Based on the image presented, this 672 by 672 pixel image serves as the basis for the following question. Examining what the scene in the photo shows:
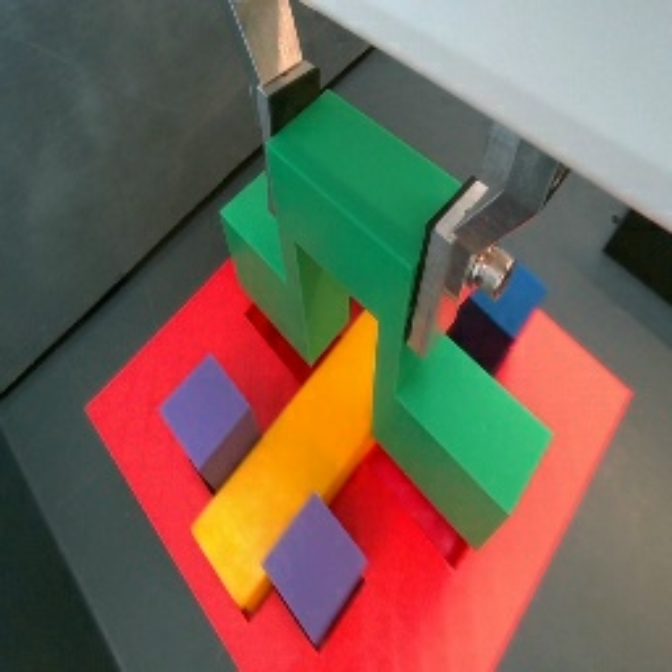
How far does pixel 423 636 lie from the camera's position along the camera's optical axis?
19.6 cm

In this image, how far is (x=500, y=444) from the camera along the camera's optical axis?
0.157 metres

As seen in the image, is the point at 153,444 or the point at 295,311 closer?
the point at 295,311

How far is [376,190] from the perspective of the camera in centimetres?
13.3

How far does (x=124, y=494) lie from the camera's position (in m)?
0.277

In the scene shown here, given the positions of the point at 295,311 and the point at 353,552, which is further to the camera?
the point at 295,311

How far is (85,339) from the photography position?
321 millimetres

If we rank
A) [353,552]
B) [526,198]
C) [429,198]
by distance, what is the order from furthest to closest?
[353,552] > [429,198] > [526,198]

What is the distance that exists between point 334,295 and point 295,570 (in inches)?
3.92

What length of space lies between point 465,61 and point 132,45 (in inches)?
13.19

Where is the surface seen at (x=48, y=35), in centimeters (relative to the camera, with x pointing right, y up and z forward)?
(-19.8, 16.1, 28.9)

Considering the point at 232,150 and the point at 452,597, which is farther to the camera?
the point at 232,150

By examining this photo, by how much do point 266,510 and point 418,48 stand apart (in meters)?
0.162

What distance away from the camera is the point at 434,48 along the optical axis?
69 mm

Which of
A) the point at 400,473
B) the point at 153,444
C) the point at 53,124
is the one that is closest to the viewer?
the point at 153,444

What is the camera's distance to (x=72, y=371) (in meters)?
0.311

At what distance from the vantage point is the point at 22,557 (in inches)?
9.32

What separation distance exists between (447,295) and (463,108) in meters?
0.341

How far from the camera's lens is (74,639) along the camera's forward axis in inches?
9.06

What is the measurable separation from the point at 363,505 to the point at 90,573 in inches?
7.14

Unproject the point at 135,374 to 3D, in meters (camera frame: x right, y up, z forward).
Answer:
(-0.117, -0.016, 0.249)

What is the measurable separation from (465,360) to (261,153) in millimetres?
284

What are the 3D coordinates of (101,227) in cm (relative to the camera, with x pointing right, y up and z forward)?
(-17.8, 6.6, 32.0)
